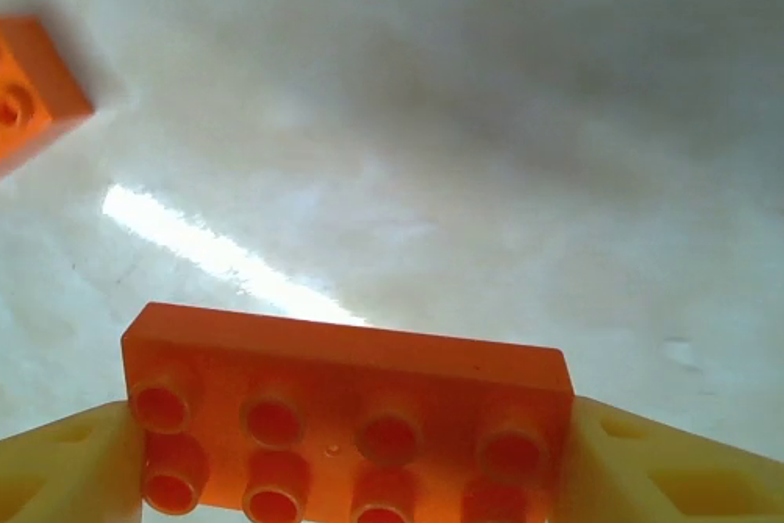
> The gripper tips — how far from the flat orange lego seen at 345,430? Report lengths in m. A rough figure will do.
around 0.01 meters
